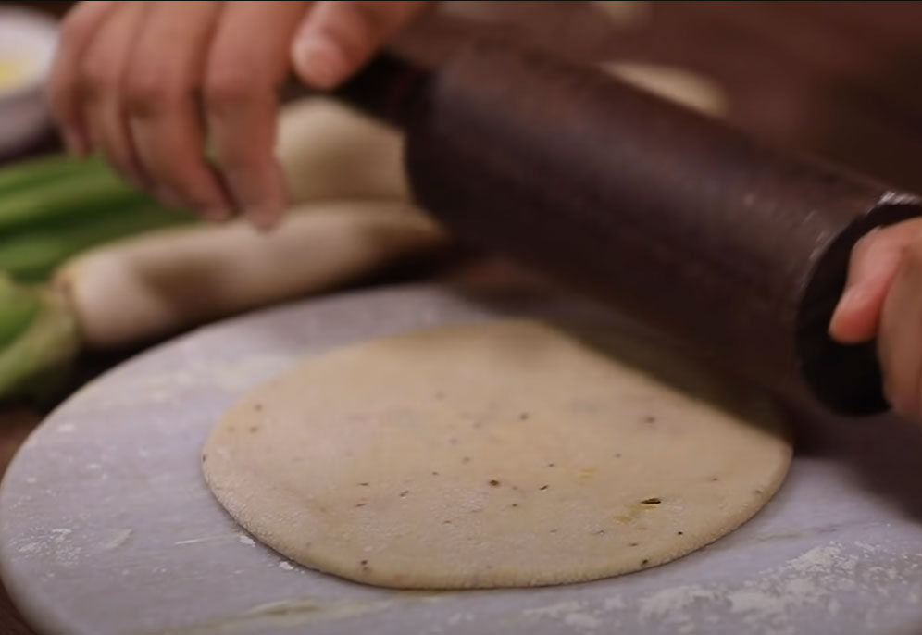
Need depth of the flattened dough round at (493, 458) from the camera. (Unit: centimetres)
About 49.7cm.
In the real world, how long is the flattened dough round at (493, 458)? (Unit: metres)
Best guess, 0.155m.
